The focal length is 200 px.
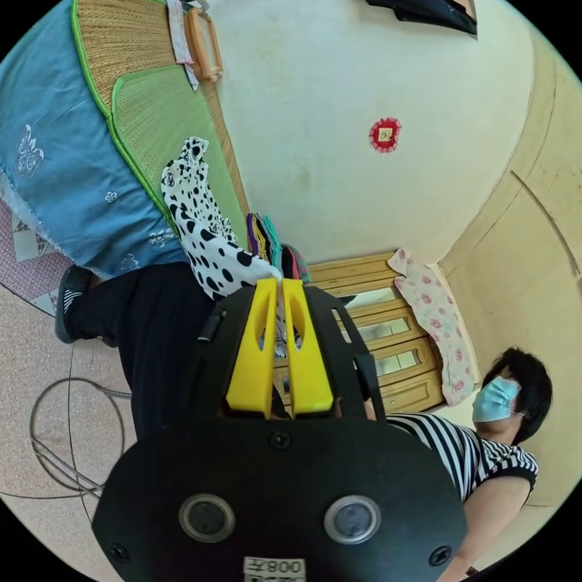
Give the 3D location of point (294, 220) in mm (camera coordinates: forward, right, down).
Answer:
(1788, 38, -643)

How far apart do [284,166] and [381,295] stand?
169.1cm

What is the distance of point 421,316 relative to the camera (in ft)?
6.251

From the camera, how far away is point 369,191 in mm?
1519

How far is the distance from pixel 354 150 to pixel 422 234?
4.578 feet

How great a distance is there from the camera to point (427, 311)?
192.1cm

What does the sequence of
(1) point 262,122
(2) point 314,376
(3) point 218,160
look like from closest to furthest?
(2) point 314,376, (3) point 218,160, (1) point 262,122

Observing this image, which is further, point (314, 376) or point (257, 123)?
point (257, 123)

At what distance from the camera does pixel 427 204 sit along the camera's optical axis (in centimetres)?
162.6

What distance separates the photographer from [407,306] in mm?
2072

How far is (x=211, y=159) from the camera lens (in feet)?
2.091

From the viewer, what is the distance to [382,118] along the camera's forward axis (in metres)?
0.955

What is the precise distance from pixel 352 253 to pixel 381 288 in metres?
0.524

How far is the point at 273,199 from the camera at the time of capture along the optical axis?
155.3 cm

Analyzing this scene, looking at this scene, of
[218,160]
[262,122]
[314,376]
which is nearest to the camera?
[314,376]

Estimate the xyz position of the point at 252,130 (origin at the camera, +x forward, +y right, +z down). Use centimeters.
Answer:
(102.6, -22.8, -100.9)

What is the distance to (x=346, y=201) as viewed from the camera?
5.308 feet

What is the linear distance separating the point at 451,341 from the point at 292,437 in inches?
95.06

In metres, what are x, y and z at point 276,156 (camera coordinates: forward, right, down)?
(1.215, -0.089, -0.922)

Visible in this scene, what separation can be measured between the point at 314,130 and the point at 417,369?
2.307 meters

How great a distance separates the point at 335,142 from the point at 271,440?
1.532 metres

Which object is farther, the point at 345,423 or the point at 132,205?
the point at 132,205

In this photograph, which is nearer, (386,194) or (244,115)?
(244,115)
